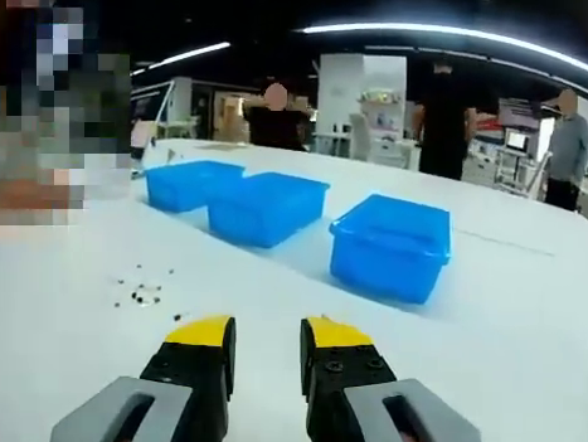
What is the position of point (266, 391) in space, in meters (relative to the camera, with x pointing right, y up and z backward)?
(-0.014, -0.107, -0.141)

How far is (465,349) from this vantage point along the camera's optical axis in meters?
0.167

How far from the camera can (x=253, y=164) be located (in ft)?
2.711

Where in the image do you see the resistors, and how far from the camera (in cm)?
(140, 297), 20.0 cm

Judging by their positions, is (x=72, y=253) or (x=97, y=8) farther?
(x=97, y=8)

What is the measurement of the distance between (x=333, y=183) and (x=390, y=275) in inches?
18.06

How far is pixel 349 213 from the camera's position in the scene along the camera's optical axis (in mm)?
295

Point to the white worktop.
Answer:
[538,317]

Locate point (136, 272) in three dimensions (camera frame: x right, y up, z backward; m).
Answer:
(-0.159, -0.057, -0.234)

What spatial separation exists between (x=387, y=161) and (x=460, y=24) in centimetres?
240.5

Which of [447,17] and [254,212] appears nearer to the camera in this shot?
[254,212]

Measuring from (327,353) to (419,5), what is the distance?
3.608 metres

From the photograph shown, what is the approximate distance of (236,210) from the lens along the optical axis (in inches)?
12.64

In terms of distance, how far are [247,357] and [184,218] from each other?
26.9 centimetres

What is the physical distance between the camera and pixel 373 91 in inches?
141.38

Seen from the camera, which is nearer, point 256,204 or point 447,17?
point 256,204

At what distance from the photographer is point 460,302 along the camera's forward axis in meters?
0.227

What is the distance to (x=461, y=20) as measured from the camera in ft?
7.009

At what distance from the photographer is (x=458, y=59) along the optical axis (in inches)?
139.53
